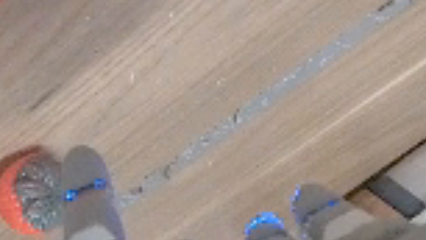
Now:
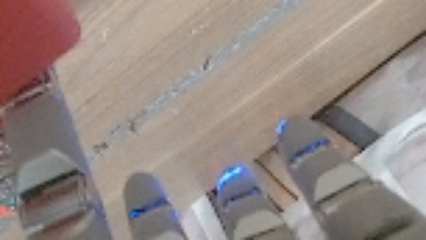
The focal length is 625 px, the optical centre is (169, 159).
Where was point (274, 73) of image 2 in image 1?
[310, 134]
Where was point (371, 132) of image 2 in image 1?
[418, 202]
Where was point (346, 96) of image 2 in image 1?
[394, 166]
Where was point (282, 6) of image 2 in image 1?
[308, 65]
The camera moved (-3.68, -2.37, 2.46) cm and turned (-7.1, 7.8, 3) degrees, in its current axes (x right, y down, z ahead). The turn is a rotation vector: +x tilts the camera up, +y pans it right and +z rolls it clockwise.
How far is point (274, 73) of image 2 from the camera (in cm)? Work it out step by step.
Match in image 1: (310, 134)
Lens distortion: small, but non-square pixels can throw off triangulation
Estimated depth ≈ 45.2 cm
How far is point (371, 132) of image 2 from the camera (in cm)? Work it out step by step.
Match in image 1: (418, 202)
Lens distortion: small
Corrected for the turn = (418, 202) rotated by (7.1, -7.8, -3) degrees = (324, 114)
Parallax in x = 324 - 371 = -47 px
Pixels from centre = 324 - 169 = 155 px
Depth = (focal length × move right - pixels from centre × move ahead) / parallax = (625 × (-3.68) - 155 × 2.46) / (-47) = (-2300 - 381.3) / (-47) = -2681.3 / (-47) = 57.0 cm
